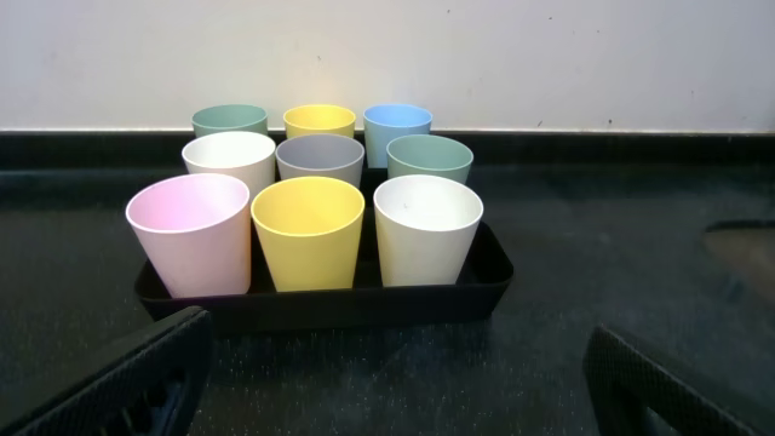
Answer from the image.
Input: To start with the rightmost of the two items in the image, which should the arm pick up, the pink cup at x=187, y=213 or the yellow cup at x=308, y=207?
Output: the yellow cup
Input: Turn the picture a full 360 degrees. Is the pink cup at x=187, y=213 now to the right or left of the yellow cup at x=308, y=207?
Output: left
